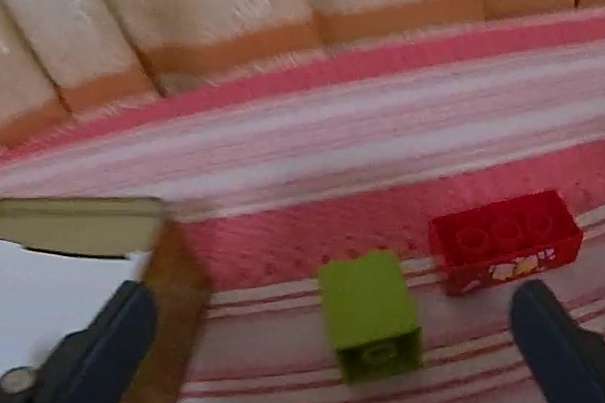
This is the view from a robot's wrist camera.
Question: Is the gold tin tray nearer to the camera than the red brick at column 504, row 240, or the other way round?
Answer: the red brick

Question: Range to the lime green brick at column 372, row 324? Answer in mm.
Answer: about 148 mm

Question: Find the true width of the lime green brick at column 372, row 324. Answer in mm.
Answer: about 33 mm

